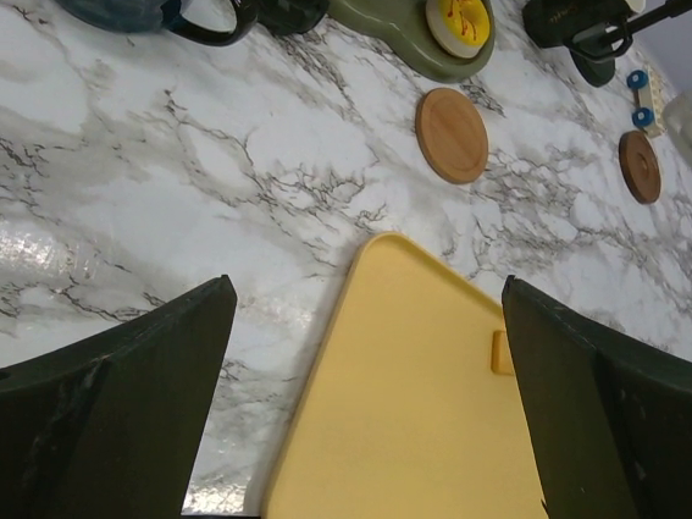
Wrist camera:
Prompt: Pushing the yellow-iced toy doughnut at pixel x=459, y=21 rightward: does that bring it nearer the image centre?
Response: no

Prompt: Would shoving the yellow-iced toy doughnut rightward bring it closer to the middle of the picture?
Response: no

